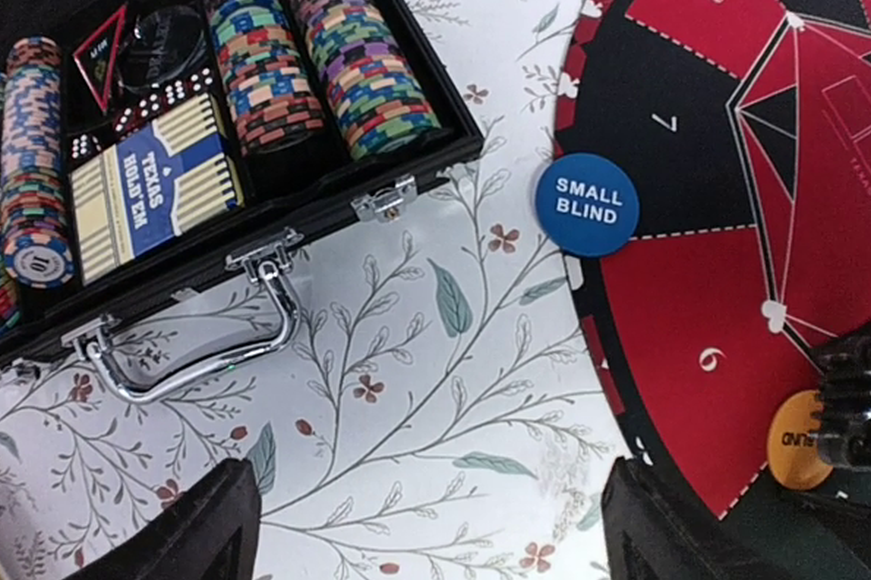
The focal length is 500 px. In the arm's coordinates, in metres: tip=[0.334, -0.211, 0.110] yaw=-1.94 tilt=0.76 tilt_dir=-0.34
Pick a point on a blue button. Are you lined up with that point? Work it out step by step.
Blue button: pixel (586, 198)
Going straight down, the gripper lands at: (439, 441)
Gap right in the image ≈ 0.066 m
Gap up in the image ≈ 0.103 m
Image right, in the arm's axes = (cos(yaw), sin(yaw)) = (cos(-1.94), sin(-1.94)) = (-0.361, -0.933)
Image up, in the arm's axes = (-sin(yaw), cos(yaw)) = (0.933, -0.361)
Move = gap right · image right + gap up · image up = 0.066 · (-0.361, -0.933) + 0.103 · (0.933, -0.361) = (0.072, -0.099) m
Goal = tip + move = (0.334, -0.211) + (0.072, -0.099) = (0.406, -0.310) m
Distance to move = √(0.072² + (-0.099)²) = 0.122 m
Lined up (within 0.02 m)? 0.122 ≥ 0.02, so no
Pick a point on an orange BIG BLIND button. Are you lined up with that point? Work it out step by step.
Orange BIG BLIND button: pixel (797, 466)
Going straight down, the gripper lands at: (439, 441)
Gap right in the image ≈ 0.168 m
Gap up in the image ≈ -0.028 m
Image right, in the arm's axes = (cos(yaw), sin(yaw)) = (cos(-1.94), sin(-1.94)) = (-0.361, -0.933)
Image up, in the arm's axes = (-sin(yaw), cos(yaw)) = (0.933, -0.361)
Move = gap right · image right + gap up · image up = 0.168 · (-0.361, -0.933) + (-0.028) · (0.933, -0.361) = (-0.087, -0.147) m
Goal = tip + move = (0.334, -0.211) + (-0.087, -0.147) = (0.247, -0.358) m
Distance to move = √((-0.087)² + (-0.147)²) = 0.171 m
Lined up (within 0.02 m)? 0.171 ≥ 0.02, so no
